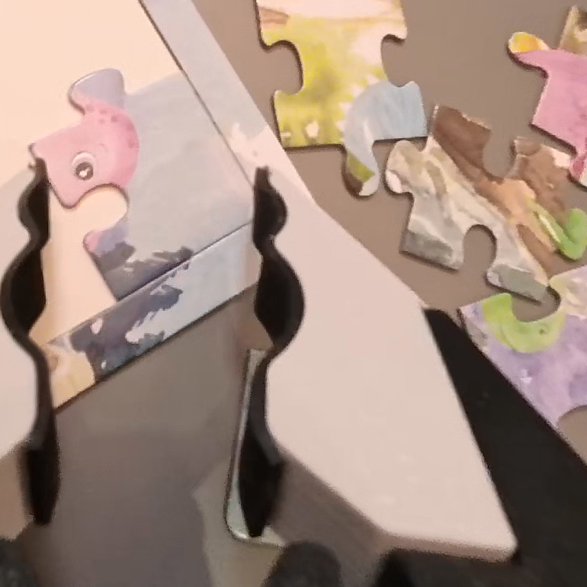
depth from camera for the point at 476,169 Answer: About 0.193m
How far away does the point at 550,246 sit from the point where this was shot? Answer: About 0.199m
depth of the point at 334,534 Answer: About 0.073m
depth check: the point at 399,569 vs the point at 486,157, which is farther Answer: The point at 486,157
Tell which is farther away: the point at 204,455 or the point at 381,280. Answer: The point at 204,455
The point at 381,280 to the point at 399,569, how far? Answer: About 0.045m
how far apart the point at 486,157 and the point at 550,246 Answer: About 0.031m
